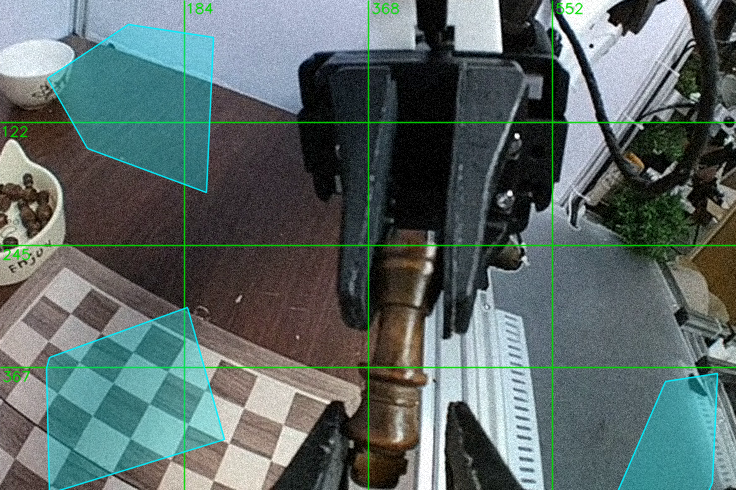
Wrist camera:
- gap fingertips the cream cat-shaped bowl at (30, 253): 35cm
